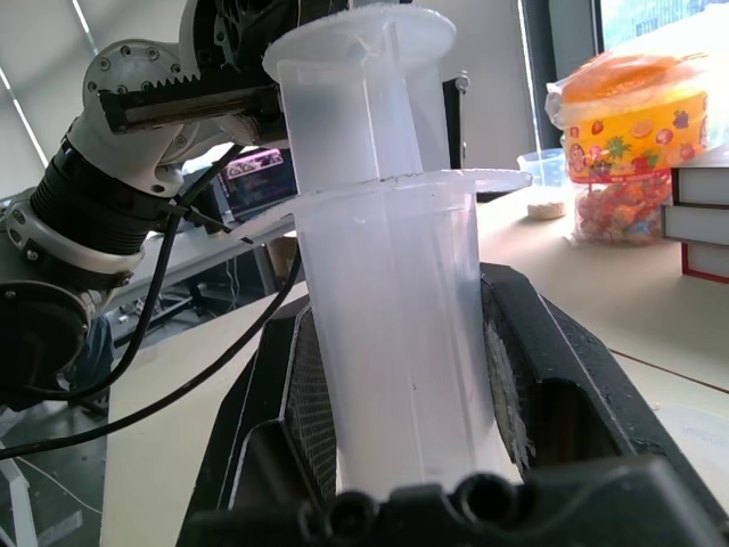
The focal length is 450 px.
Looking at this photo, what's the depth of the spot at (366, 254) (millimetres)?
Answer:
77
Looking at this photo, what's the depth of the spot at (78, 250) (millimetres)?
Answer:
231
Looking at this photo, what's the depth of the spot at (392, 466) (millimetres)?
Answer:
84
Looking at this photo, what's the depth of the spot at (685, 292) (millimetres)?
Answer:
409
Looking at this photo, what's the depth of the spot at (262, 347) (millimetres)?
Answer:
79
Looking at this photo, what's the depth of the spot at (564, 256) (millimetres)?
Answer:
549
